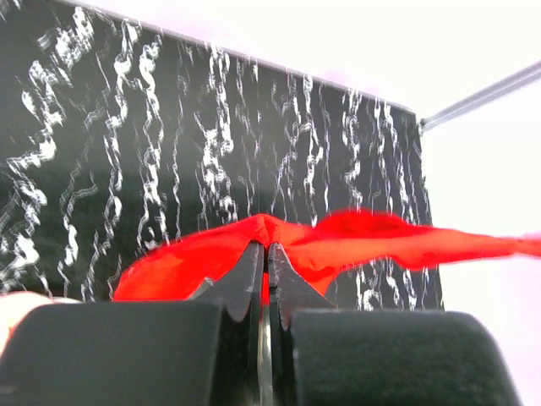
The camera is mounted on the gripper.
- Calculate the distance from the spot at (377,202) to the spot at (325,142). [centimeters]
- about 19 cm
- Quick one: depth of the spot at (171,238) (centimeters)?
- about 54 cm
- Nearer to camera: the spot at (377,202), or the spot at (279,250)?
- the spot at (279,250)
- How far is the spot at (243,134) from me, looking through this camera (centimeters)?
- about 64 cm
- Calculate the distance from the spot at (102,23) to the spot at (243,134). [centimeters]
- about 30 cm
- How far away from the viewer does the spot at (102,23) sit (centimeters)?
- about 56 cm
- What distance separates the spot at (484,292) from the spot at (171,238) (centimeters)?
- about 75 cm
- Depth of the spot at (484,292) from the viewer (centimeters)?
- about 79 cm
